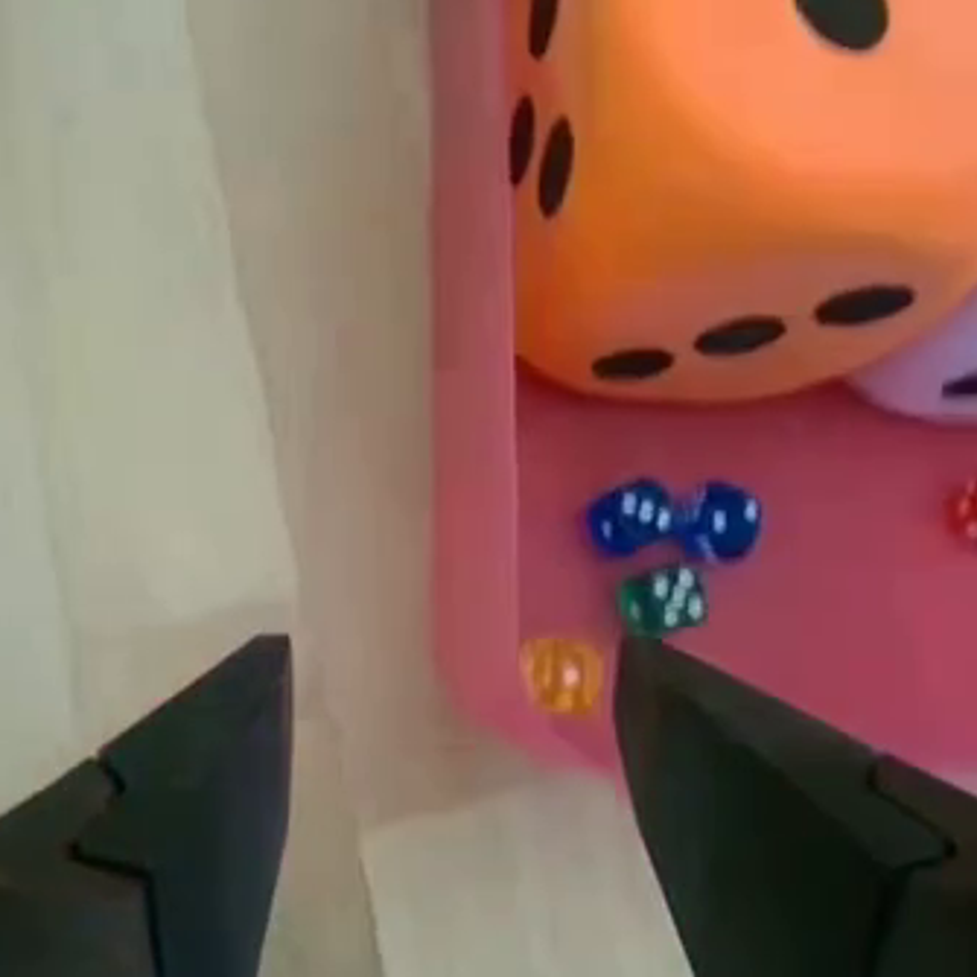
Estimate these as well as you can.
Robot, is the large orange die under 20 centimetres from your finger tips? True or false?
true
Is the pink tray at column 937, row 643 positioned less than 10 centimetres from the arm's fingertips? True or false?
false
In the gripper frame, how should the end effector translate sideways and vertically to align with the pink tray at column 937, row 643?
right by 12.4 centimetres, down by 5.1 centimetres
